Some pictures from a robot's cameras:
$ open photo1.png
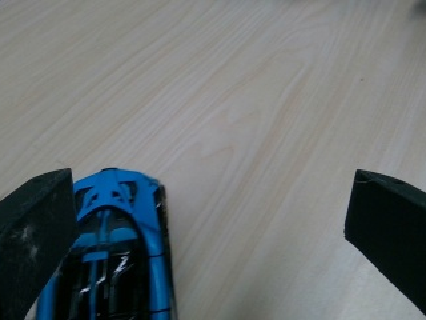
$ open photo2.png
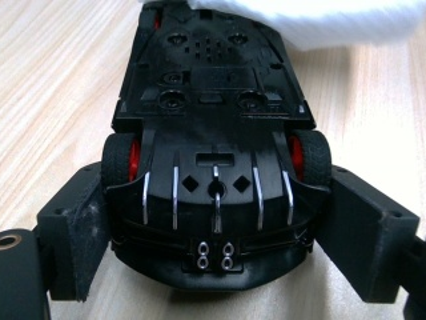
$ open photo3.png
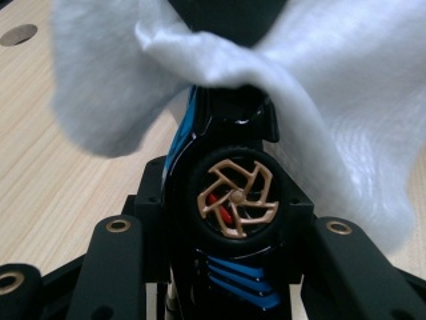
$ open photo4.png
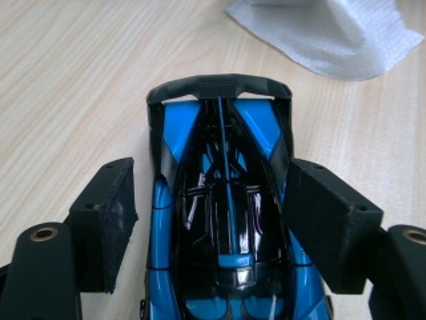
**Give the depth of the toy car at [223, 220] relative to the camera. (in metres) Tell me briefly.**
Estimated at 0.103 meters.

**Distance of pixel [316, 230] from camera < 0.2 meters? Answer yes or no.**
yes

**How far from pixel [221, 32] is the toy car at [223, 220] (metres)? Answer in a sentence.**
That's roughly 0.158 meters.

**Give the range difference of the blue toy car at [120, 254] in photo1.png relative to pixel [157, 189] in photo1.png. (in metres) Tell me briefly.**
Just about -0.027 meters.

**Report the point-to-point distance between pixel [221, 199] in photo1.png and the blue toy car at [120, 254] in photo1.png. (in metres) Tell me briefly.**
About 0.074 meters apart.

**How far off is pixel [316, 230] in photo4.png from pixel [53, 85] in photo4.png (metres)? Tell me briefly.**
Just about 0.186 meters.

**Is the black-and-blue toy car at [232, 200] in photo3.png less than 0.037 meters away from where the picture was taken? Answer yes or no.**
no

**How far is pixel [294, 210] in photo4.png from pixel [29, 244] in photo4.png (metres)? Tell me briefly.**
Just about 0.073 meters.

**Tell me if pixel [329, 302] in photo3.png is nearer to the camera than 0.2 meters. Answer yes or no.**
yes

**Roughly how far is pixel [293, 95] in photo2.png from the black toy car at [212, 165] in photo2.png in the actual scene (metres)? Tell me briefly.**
About 0.038 meters apart.

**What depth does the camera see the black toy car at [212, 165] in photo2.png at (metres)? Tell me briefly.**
Depth: 0.075 meters.

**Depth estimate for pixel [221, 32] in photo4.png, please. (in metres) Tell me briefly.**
0.213 meters, roughly.

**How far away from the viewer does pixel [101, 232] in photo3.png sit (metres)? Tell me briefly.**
Around 0.064 meters.

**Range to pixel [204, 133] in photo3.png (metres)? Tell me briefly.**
Around 0.077 meters.

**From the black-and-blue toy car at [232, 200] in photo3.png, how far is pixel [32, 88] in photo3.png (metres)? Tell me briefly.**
0.289 meters or so.

